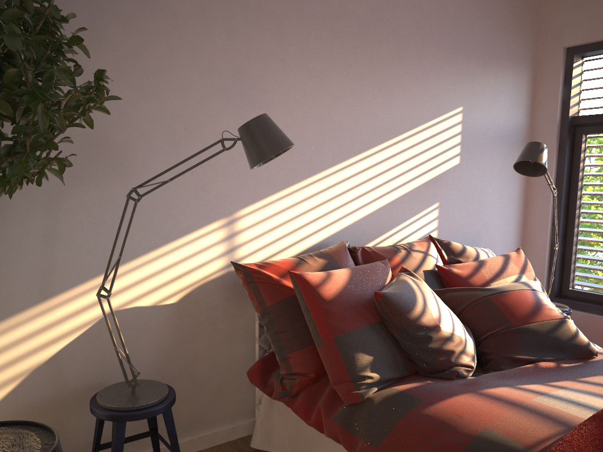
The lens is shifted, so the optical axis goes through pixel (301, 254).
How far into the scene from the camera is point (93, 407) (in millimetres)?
2013

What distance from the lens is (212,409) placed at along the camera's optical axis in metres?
2.67

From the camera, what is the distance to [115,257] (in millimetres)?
2285

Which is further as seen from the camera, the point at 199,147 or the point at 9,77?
the point at 199,147

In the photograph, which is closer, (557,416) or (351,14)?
(557,416)

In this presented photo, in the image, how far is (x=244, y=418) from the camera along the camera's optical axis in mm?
2790

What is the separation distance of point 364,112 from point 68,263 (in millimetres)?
1802

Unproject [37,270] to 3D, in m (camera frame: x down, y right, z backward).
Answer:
(0.06, -1.07, -2.11)

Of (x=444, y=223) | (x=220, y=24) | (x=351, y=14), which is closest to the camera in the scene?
(x=220, y=24)

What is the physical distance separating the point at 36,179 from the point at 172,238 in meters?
1.01

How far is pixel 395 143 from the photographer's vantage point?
320 cm

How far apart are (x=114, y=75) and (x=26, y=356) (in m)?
1.21

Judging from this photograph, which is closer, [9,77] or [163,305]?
[9,77]

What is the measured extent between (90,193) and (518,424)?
6.16ft

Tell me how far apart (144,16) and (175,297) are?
49.2 inches

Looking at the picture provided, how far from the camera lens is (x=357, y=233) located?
311 centimetres

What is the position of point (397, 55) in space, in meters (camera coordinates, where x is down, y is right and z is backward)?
(-1.19, 0.58, -3.12)

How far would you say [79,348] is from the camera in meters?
2.24

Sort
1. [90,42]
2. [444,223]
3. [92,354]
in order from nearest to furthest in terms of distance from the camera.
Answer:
[90,42]
[92,354]
[444,223]

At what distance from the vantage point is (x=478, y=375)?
238cm

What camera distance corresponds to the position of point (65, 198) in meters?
2.13

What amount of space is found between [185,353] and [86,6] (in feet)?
5.16

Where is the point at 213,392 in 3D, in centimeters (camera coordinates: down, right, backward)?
(70, -45, -266)
